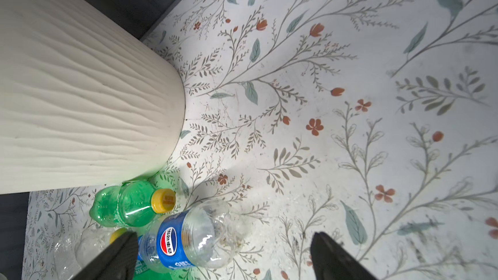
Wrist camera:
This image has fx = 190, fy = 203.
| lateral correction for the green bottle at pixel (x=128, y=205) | Left. |
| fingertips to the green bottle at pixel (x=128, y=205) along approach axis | 5.4 inches. |
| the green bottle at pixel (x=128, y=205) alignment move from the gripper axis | 5.1 inches left / 4.6 inches down. |
